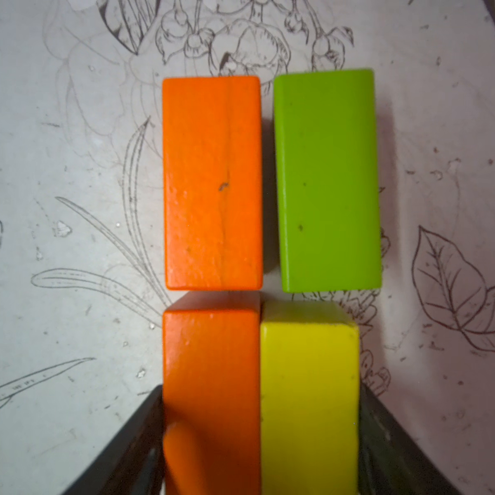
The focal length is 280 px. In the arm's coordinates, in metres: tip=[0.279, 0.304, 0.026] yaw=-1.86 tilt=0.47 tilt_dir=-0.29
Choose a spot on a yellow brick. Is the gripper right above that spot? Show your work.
Yellow brick: pixel (309, 332)
Going straight down, the gripper lands at: (261, 401)
Offset right in the image ≈ 0.014 m
Offset up in the image ≈ 0.025 m
Image right, in the arm's axes = (cos(yaw), sin(yaw)) = (cos(-1.86), sin(-1.86)) = (-0.285, -0.958)
Image up, in the arm's axes = (-sin(yaw), cos(yaw)) = (0.958, -0.285)
Move = offset right × image right + offset up × image up = 0.014 × (-0.285, -0.958) + 0.025 × (0.958, -0.285) = (0.020, -0.021) m
Target = tip + move = (0.279, 0.304) + (0.020, -0.021) = (0.299, 0.283) m
Distance to move = √(0.020² + (-0.021)²) = 0.029 m
Lined up (within 0.02 m)? 0.029 ≥ 0.02, so no
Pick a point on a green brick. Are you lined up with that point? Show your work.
Green brick: pixel (326, 121)
Going straight down, the gripper lands at: (261, 401)
Offset right in the image ≈ 0.019 m
Offset up in the image ≈ 0.084 m
Image right, in the arm's axes = (cos(yaw), sin(yaw)) = (cos(-1.86), sin(-1.86)) = (-0.285, -0.958)
Image up, in the arm's axes = (-sin(yaw), cos(yaw)) = (0.958, -0.285)
Move = offset right × image right + offset up × image up = 0.019 × (-0.285, -0.958) + 0.084 × (0.958, -0.285) = (0.075, -0.042) m
Target = tip + move = (0.279, 0.304) + (0.075, -0.042) = (0.354, 0.262) m
Distance to move = √(0.075² + (-0.042)²) = 0.086 m
Lined up (within 0.02 m)? 0.086 ≥ 0.02, so no
